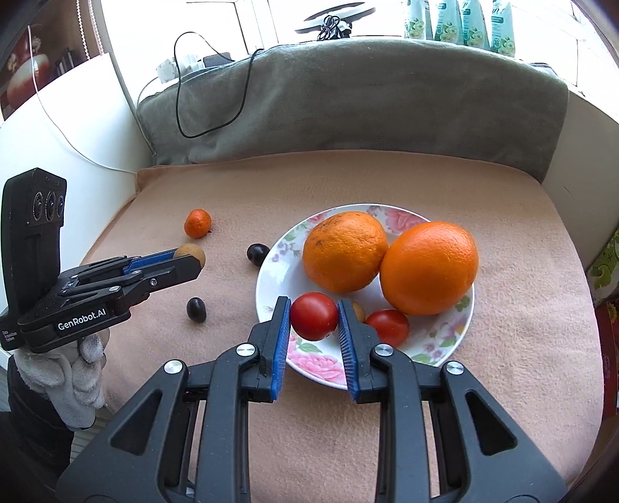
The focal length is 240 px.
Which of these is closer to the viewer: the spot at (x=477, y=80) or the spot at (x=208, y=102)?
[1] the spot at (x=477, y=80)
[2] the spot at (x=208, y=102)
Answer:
[1]
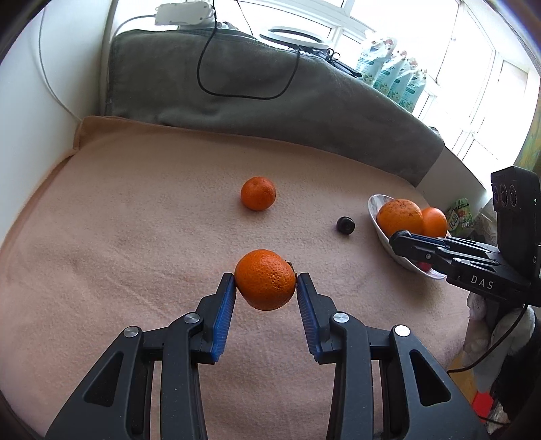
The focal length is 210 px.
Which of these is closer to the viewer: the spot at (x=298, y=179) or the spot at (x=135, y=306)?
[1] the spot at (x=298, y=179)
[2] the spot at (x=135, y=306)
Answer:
[2]
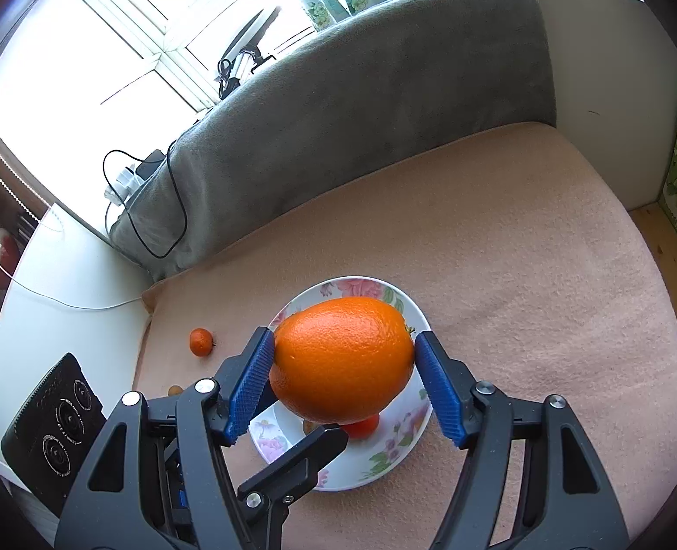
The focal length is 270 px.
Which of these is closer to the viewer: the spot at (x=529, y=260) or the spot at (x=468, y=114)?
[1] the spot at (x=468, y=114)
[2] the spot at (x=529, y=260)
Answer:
[2]
